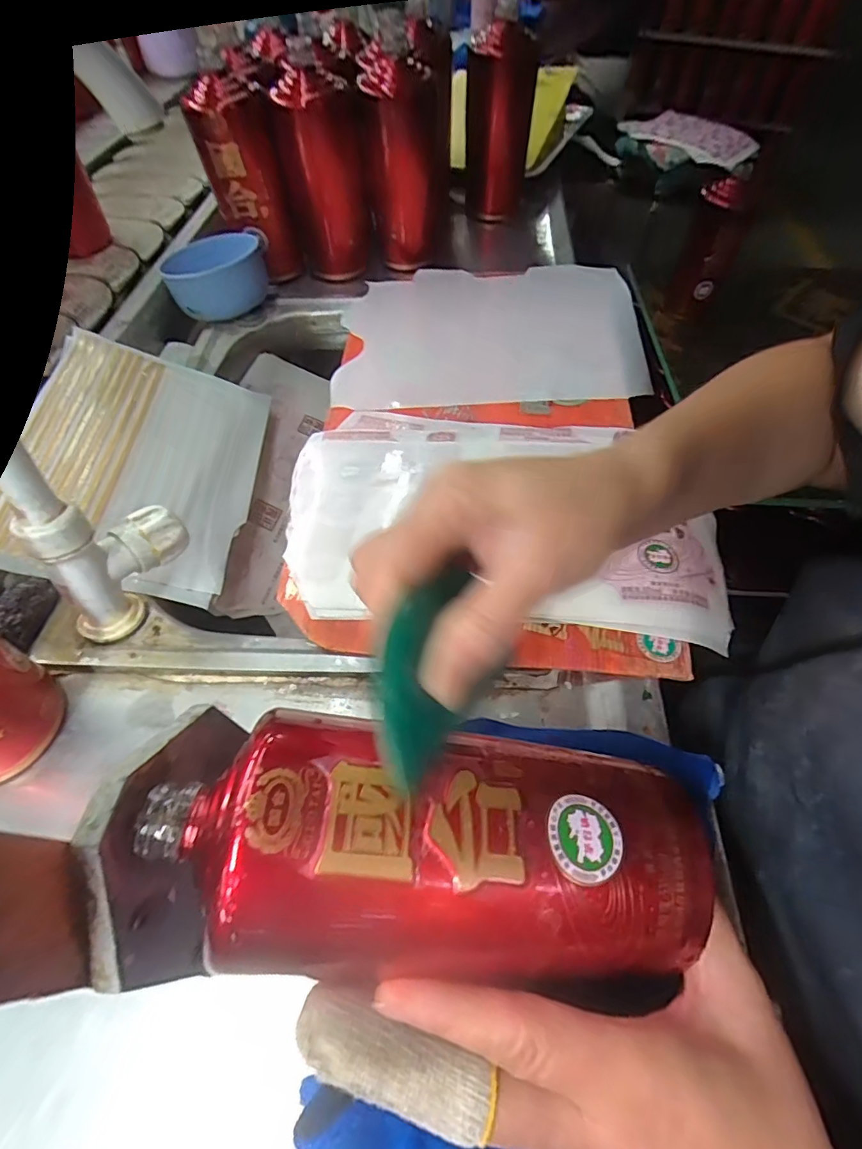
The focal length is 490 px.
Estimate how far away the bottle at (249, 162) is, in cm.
51.5
